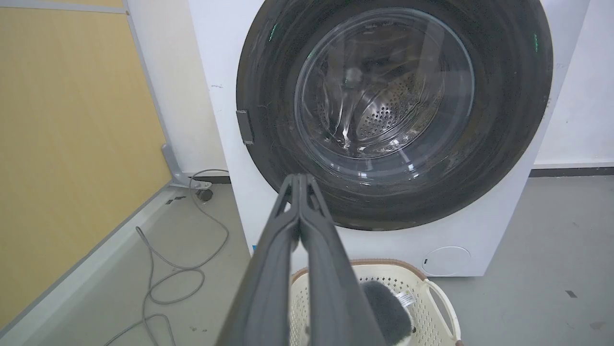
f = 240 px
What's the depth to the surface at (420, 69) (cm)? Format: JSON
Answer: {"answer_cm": 40.2}
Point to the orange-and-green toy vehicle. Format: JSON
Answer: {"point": null}
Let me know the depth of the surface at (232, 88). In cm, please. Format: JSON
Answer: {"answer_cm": 41.3}
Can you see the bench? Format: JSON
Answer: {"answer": false}
